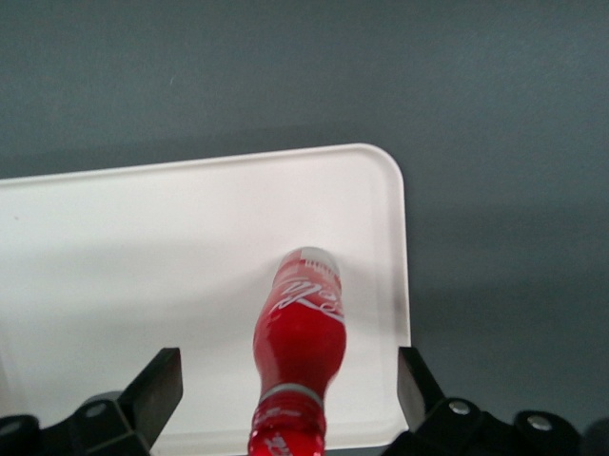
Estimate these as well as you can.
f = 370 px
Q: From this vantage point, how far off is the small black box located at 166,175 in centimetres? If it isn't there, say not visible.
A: not visible
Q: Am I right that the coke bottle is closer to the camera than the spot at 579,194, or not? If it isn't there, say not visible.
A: Yes
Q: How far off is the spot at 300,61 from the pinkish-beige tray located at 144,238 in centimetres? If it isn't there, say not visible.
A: I'd say 19.0 centimetres.
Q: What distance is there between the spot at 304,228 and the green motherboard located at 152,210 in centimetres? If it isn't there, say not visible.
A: not visible
